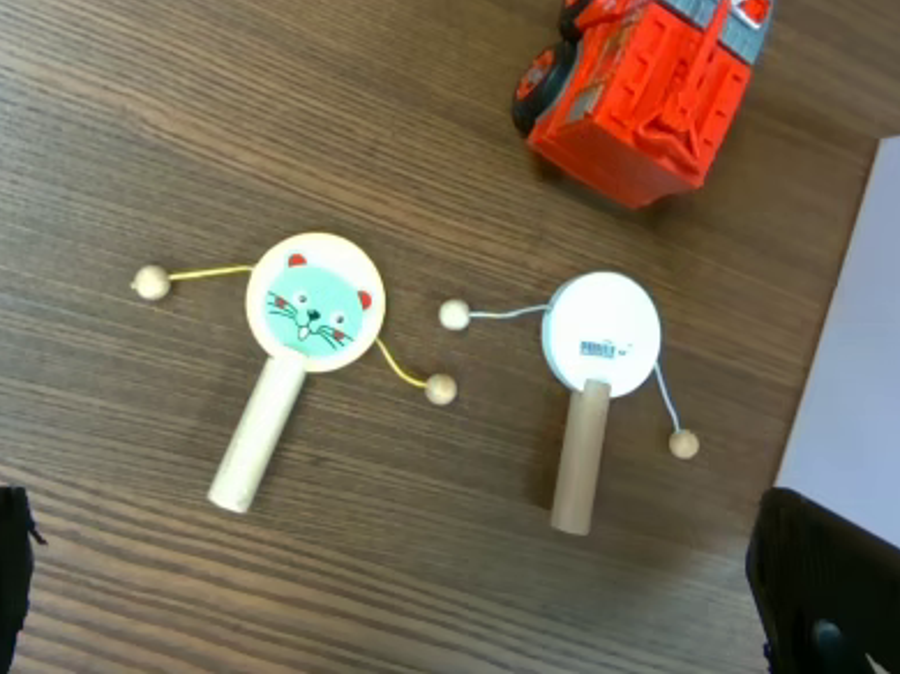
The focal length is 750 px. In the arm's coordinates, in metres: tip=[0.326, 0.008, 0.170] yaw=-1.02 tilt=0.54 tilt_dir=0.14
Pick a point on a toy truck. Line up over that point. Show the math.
Toy truck: at (628, 95)
Where the gripper would land: (278, 374)
Error right in the picture ≈ 0.103 m
Error up in the picture ≈ 0.091 m
Picture right, in the arm's axes = (cos(yaw), sin(yaw)) = (cos(-1.02), sin(-1.02)) = (0.523, -0.852)
Picture up, in the arm's axes = (-sin(yaw), cos(yaw)) = (0.852, 0.523)
Move = error right * picture right + error up * picture up = 0.103 * (0.523, -0.852) + 0.091 * (0.852, 0.523) = (0.131, -0.040) m
New position = tip + move = (0.326, 0.008) + (0.131, -0.040) = (0.457, -0.032) m
Distance to move = sqrt(0.131^2 + (-0.040)^2) = 0.137 m
Lined up before moving (within 0.02 m)? 0.137 >= 0.02, so no
